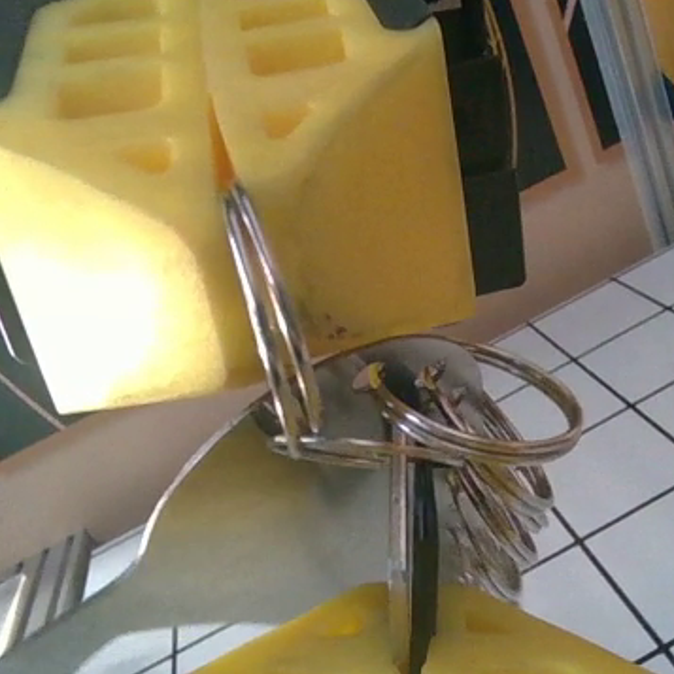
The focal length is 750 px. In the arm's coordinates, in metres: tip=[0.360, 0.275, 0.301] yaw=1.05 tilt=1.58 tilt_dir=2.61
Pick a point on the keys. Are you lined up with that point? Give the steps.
Keys: at (414, 548)
Where the gripper would land if lowered straight down: (416, 632)
Error right in the picture ≈ 0.006 m
Error up in the picture ≈ -0.006 m, ignoring height (the point only appears above the landing spot because of the viewpoint)
Picture right, in the arm's axes = (cos(yaw), sin(yaw)) = (cos(1.05), sin(1.05)) = (0.498, 0.867)
Picture up, in the arm's axes = (-sin(yaw), cos(yaw)) = (-0.867, 0.498)
Move = error right × picture right + error up × picture up = 0.006 × (0.498, 0.867) + (-0.006) × (-0.867, 0.498) = (0.008, 0.002) m
Target = tip + move = (0.360, 0.275) + (0.008, 0.002) = (0.368, 0.277) m
Length of the move = √(0.008² + 0.002²) = 0.008 m
Lined up (within 0.02 m)? 0.008 < 0.02, so yes
